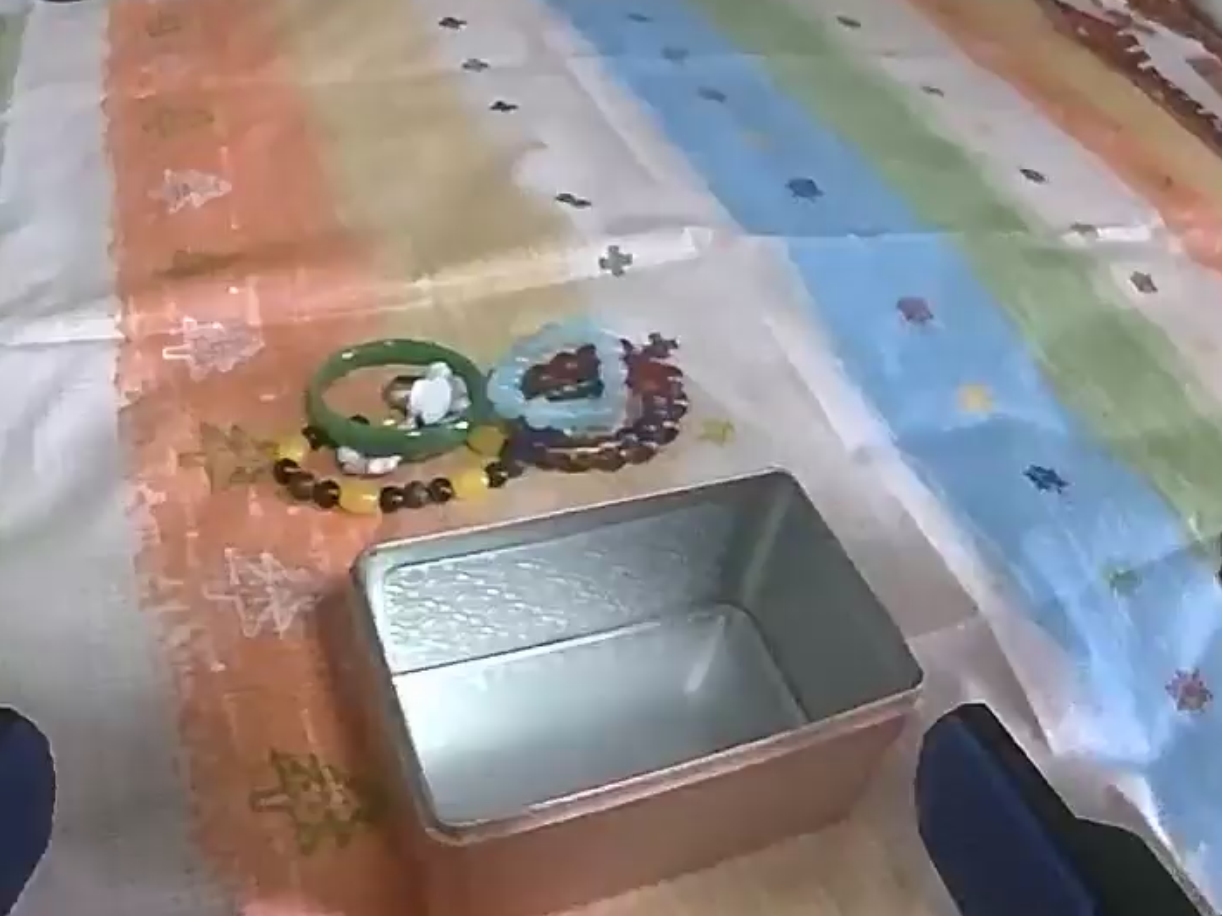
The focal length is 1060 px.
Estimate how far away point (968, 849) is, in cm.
9.6
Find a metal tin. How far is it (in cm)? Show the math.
Position in the image: (654, 685)
Opposite edges: (601, 503), (686, 869)
Span in pixels = √((686 − 601)² + (869 − 503)²) = 376 px
Physical span ≈ 11.0 cm
Distance = focal length × physical span ÷ span in pixels = 1060 × 11.0 ÷ 376 = 31.0 cm
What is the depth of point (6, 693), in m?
0.31
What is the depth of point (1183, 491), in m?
0.42
